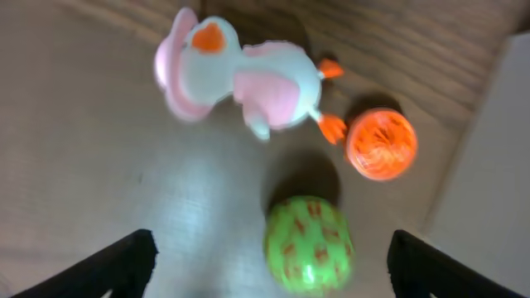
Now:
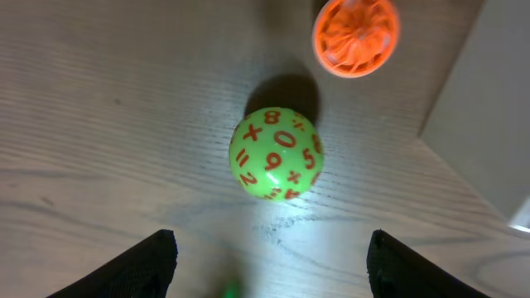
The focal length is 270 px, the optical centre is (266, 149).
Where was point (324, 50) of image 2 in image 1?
[356, 152]
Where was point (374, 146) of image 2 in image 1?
[383, 237]
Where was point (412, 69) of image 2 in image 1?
[417, 173]
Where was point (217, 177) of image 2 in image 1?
[230, 261]
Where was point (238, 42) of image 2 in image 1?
[277, 136]
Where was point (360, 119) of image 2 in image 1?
[373, 211]
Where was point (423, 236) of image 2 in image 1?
out of view
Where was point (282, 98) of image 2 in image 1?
[308, 188]
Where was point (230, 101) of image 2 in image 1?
[259, 187]
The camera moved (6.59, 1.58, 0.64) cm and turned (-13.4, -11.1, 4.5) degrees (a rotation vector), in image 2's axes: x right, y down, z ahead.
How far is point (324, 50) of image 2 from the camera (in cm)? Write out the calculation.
Match in image 1: (356, 152)
Lens distortion: small
Corrected for the turn = (356, 152) rotated by (13.4, 11.1, -4.5) degrees = (420, 75)
Parallax in x = 420 - 324 = 96 px
Pixels from centre = 420 - 266 = 154 px
Depth = (focal length × move right - pixels from centre × move ahead) / parallax = (270 × 6.59 - 154 × 0.64) / 96 = (1779.3 - 98.56) / 96 = 1680.74 / 96 = 17.5 cm
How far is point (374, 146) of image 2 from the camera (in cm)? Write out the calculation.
Match in image 1: (383, 237)
Lens distortion: small
Corrected for the turn = (383, 237) rotated by (13.4, 11.1, -4.5) degrees = (449, 165)
Parallax in x = 449 - 374 = 75 px
Pixels from centre = 449 - 266 = 183 px
Depth = (focal length × move right - pixels from centre × move ahead) / parallax = (270 × 6.59 - 183 × 0.64) / 75 = (1779.3 - 117.12) / 75 = 1662.18 / 75 = 22.2 cm
